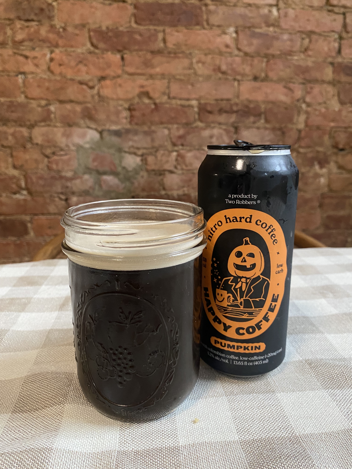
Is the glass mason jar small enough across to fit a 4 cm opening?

Nope.

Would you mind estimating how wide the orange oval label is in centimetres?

~5.3 cm.

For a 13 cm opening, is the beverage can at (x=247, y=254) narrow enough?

Yep.

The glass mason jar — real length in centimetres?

~12.8 cm.

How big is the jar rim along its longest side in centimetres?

~9.6 cm.

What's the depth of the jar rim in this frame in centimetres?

~34.2 cm.

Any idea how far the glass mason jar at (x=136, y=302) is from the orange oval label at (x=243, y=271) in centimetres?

~7.4 cm.

